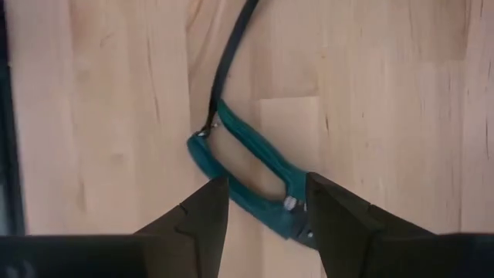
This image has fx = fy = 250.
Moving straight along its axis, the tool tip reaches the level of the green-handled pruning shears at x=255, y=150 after 6 cm.
